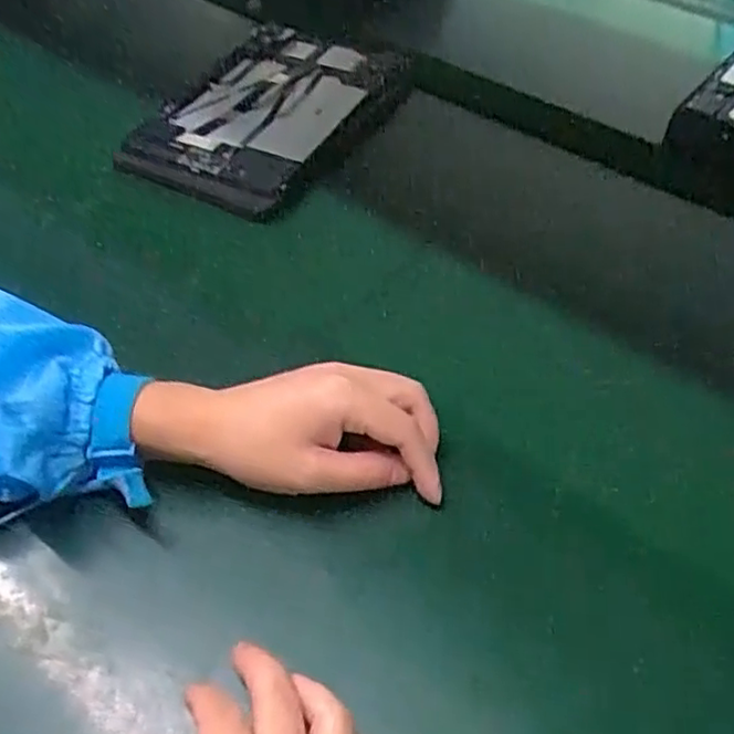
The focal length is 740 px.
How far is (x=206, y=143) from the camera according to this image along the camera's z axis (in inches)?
23.25

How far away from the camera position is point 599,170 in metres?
0.649

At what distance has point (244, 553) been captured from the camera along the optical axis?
0.398m

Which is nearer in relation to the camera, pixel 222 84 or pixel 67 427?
pixel 67 427

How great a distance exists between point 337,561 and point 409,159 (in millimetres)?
393

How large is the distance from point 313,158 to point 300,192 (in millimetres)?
37

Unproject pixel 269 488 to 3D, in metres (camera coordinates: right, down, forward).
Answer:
(-0.049, 0.061, 0.376)

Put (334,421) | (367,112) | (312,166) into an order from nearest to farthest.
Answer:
(334,421)
(312,166)
(367,112)

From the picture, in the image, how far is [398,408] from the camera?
1.237 feet

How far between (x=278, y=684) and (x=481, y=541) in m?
0.149

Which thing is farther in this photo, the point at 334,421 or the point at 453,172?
the point at 453,172

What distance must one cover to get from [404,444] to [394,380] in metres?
0.034

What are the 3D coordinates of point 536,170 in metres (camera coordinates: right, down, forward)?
(0.152, -0.176, 0.668)

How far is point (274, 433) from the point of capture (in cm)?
36.3

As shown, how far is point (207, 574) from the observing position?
39.5cm

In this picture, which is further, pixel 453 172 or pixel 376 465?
pixel 453 172

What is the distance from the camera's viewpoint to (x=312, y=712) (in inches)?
11.85

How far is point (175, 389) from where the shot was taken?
0.387 metres

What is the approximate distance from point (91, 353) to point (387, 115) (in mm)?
383

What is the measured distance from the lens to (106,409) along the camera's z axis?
38.0 centimetres

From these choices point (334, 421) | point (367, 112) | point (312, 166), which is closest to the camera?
point (334, 421)

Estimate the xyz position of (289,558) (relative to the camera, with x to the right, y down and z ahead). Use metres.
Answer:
(-0.042, 0.103, 0.401)

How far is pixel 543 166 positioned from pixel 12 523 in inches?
20.27
